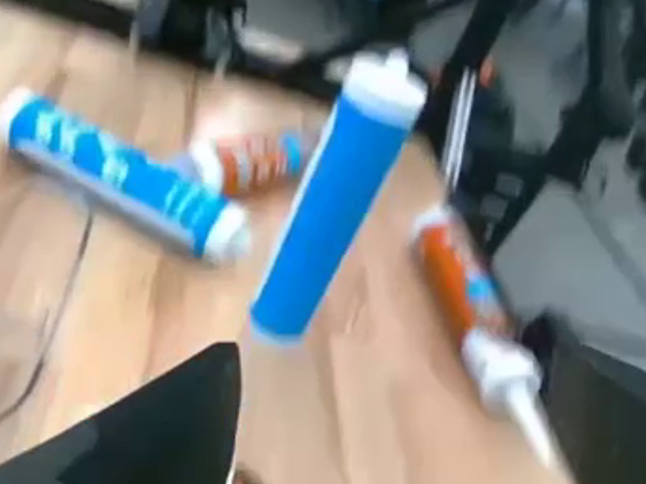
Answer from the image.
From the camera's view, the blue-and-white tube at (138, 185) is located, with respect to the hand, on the left.
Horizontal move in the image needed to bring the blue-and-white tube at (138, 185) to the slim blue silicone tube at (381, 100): right.
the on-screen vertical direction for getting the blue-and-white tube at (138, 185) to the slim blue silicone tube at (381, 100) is up
